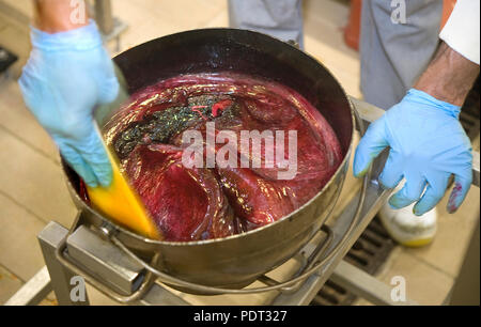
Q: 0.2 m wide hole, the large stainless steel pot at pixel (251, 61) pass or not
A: Nope
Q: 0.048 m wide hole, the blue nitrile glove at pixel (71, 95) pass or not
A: Nope
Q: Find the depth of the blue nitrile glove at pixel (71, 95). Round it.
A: Around 1.1 m
